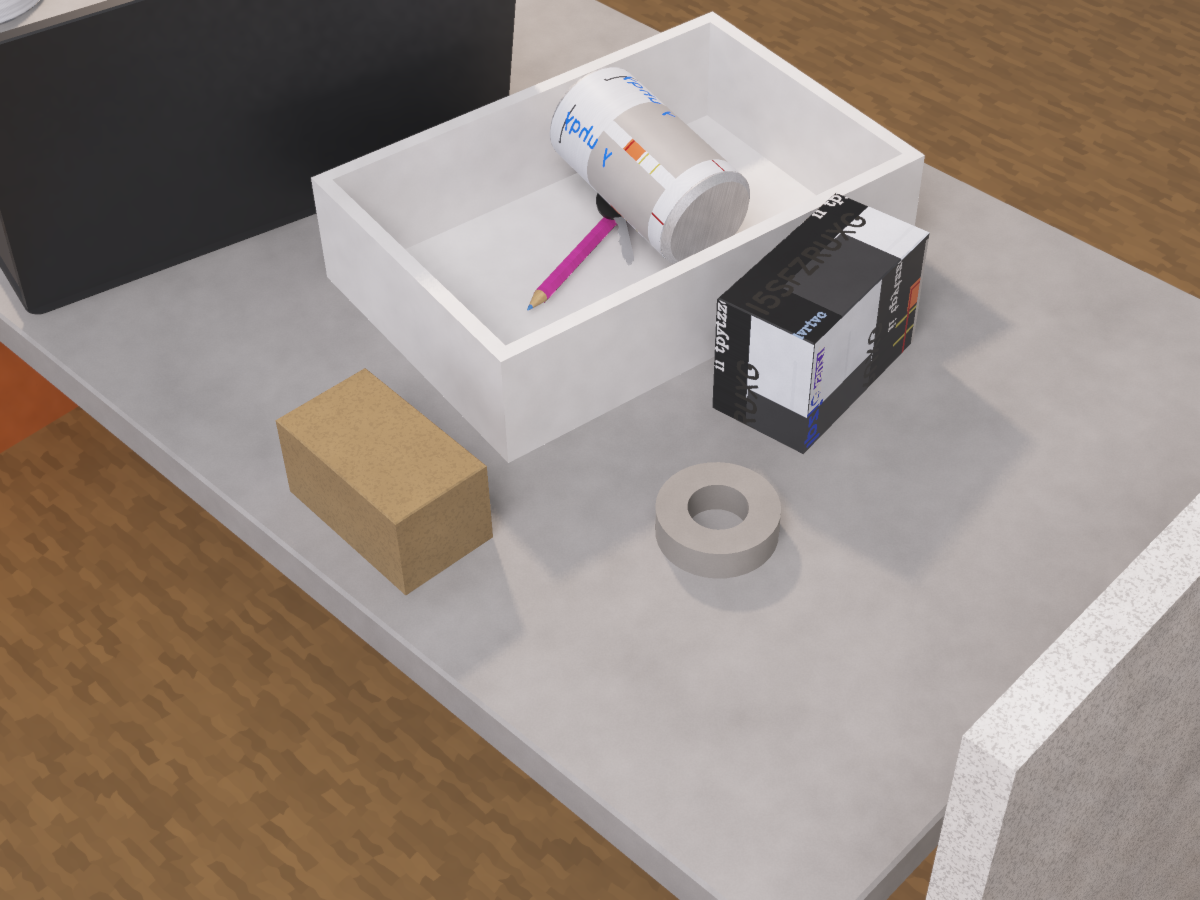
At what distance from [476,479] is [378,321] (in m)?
0.19

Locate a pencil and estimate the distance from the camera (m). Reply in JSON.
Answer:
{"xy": [571, 262], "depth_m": 1.061}

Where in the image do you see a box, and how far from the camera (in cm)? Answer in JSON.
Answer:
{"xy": [386, 479], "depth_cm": 87.4}

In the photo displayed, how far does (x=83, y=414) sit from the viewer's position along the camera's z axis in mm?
2348

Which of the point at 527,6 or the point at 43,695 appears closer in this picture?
the point at 527,6

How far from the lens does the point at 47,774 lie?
194.0 cm

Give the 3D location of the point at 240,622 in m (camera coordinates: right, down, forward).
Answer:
(-0.431, 0.207, 2.090)

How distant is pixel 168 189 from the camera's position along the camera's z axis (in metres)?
1.03

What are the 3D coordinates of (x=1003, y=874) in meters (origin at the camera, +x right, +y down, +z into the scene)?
(0.139, 0.146, 0.601)

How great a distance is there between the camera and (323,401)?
915mm

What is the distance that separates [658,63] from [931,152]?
5.563 feet

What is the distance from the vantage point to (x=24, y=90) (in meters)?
0.92

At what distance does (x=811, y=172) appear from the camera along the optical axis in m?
1.11

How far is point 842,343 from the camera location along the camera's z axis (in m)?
0.93

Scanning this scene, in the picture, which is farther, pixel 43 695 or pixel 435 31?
pixel 43 695

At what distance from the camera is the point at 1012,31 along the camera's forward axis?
2980 mm

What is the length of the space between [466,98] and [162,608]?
3.827 feet

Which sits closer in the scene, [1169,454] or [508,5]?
[1169,454]

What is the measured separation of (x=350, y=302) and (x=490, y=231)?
10.4 cm
